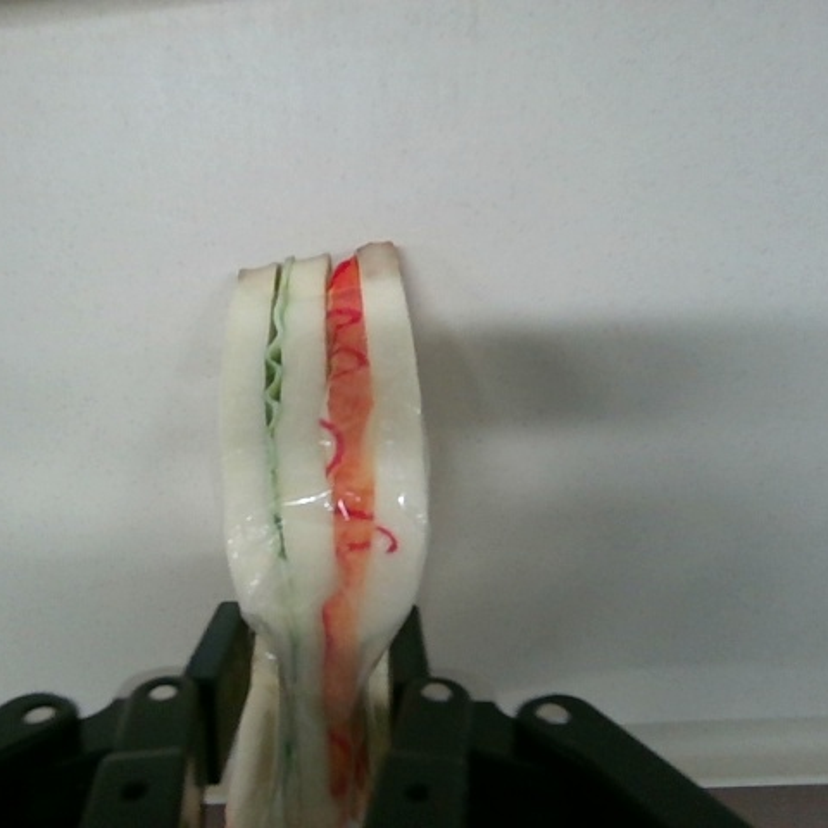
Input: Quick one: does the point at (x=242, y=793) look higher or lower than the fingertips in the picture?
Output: lower
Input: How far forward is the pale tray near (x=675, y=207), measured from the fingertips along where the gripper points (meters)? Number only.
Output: 0.040
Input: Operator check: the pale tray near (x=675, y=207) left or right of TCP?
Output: right
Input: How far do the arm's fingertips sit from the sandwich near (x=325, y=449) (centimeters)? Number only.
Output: 5.0
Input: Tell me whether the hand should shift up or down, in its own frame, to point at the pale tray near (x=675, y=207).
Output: up
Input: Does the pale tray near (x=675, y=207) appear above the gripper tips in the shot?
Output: yes
